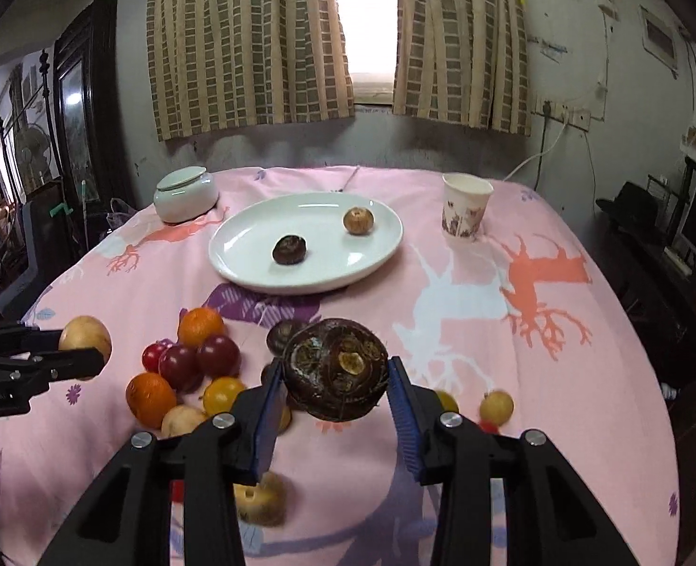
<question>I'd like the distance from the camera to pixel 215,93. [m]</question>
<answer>0.95</answer>
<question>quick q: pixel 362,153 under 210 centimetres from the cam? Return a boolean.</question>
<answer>true</answer>
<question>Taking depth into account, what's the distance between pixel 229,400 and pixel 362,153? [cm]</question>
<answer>105</answer>
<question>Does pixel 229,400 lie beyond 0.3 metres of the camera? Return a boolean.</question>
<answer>false</answer>
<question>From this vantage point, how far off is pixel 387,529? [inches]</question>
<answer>5</answer>
